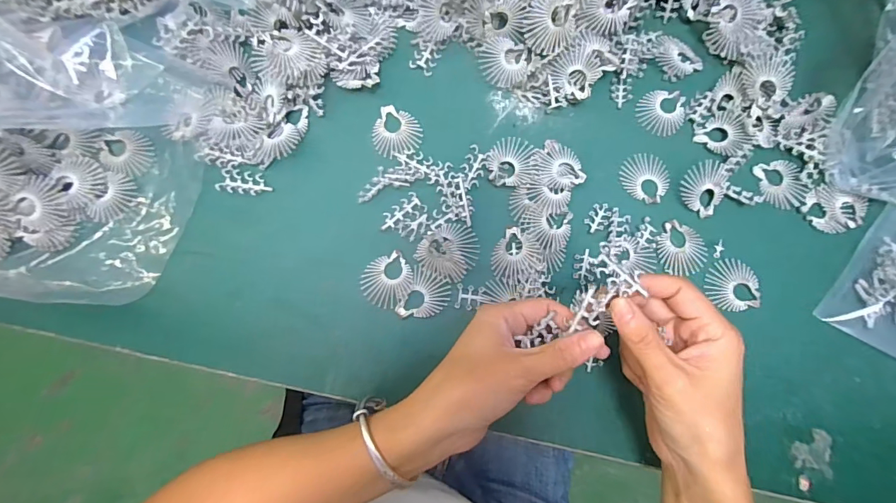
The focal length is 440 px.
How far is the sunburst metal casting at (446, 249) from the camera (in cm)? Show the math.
Edges: (423, 236), (474, 263)
Physical span ≈ 4.6 cm
Span in the image = sqrt((474 - 423)^2 + (263 - 236)^2) = 58 px
Distance = focal length * physical span / span in the image = 440 * 4.6 / 58 = 34.9 cm
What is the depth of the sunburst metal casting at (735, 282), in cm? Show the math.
Edges: (703, 285), (759, 285)
Physical span ≈ 4.5 cm
Span in the image = 759 - 703 = 56 px
Distance = focal length * physical span / span in the image = 440 * 4.5 / 56 = 35.4 cm
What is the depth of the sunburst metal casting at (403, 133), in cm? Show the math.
Edges: (390, 104), (390, 158)
Physical span ≈ 4.4 cm
Span in the image = 158 - 104 = 54 px
Distance = focal length * physical span / span in the image = 440 * 4.4 / 54 = 35.9 cm
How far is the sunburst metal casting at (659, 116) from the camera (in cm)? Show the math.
Edges: (635, 113), (685, 113)
Physical span ≈ 4.3 cm
Span in the image = 685 - 635 = 50 px
Distance = focal length * physical span / span in the image = 440 * 4.3 / 50 = 37.8 cm
